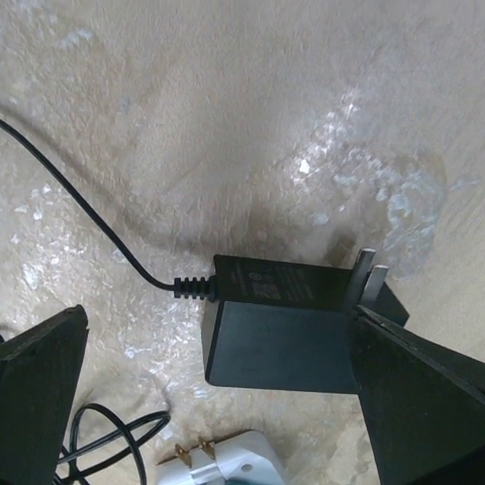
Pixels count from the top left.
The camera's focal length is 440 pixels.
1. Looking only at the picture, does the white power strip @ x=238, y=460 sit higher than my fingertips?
no
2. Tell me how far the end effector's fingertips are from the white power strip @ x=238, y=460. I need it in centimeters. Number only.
10.5
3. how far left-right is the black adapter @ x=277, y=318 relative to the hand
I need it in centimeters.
right 2.2
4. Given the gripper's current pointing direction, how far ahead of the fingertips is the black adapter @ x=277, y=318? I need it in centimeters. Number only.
0.6
